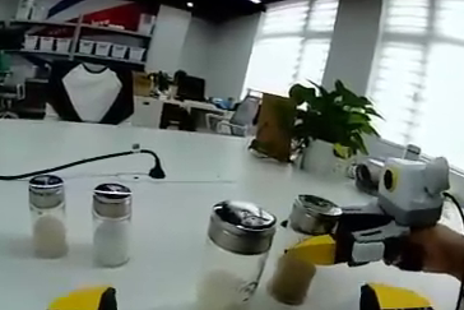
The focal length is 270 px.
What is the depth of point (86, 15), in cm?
375.6
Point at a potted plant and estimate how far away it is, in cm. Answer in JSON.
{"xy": [332, 123], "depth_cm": 91.7}
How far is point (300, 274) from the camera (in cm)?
27.3
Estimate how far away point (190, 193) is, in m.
0.538
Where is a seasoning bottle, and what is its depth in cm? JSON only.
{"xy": [241, 228], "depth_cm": 19.1}
